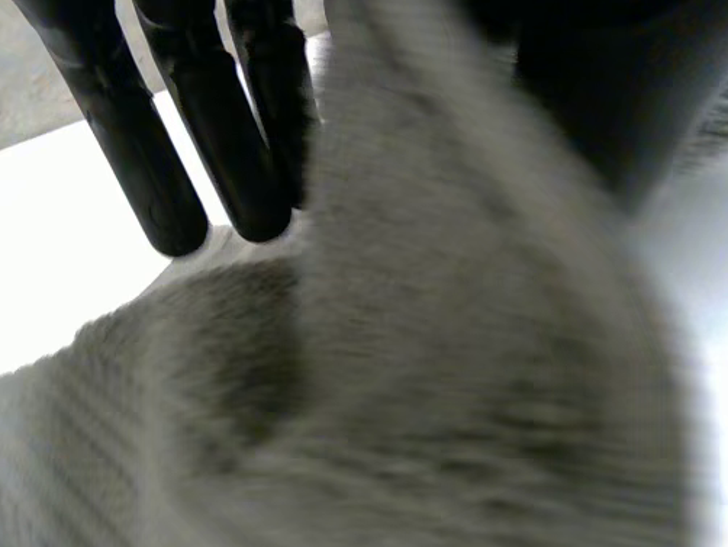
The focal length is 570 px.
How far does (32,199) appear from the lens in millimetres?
459

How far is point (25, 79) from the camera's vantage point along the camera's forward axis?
0.555 m

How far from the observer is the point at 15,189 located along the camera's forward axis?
480mm

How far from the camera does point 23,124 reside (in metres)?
0.569
